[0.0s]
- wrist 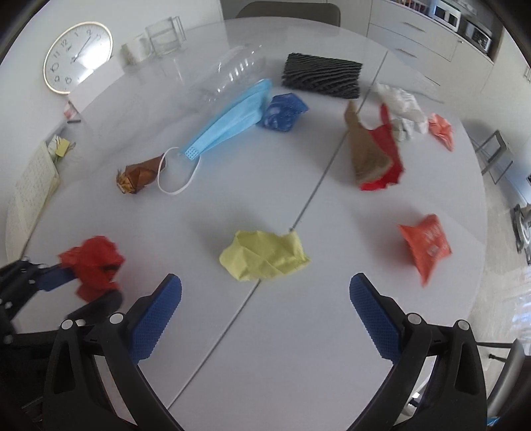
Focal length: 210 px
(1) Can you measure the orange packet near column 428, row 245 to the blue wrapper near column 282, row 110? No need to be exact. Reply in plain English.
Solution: The 3D distance between the orange packet near column 428, row 245 and the blue wrapper near column 282, row 110 comes to 8 inches.
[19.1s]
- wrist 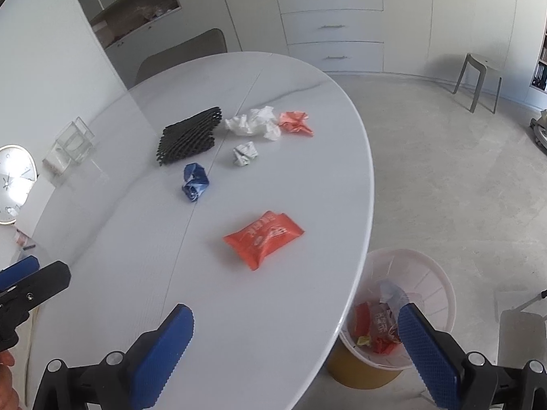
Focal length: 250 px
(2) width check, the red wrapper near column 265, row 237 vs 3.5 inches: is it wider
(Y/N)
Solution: N
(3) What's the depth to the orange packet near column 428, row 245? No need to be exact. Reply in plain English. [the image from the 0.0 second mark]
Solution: The camera is separated from the orange packet near column 428, row 245 by 5 inches.
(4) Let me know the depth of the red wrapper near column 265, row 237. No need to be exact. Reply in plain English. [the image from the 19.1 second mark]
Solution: As far as I can tell, the red wrapper near column 265, row 237 is 10 inches from the camera.
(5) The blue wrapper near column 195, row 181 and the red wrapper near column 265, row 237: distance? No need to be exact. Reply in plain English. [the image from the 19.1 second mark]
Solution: The actual distance between the blue wrapper near column 195, row 181 and the red wrapper near column 265, row 237 is close to 6 inches.
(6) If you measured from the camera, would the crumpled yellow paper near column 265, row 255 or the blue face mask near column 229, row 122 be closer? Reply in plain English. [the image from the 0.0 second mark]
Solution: From the camera's viewpoint, the closer of the crumpled yellow paper near column 265, row 255 and the blue face mask near column 229, row 122 is the crumpled yellow paper.
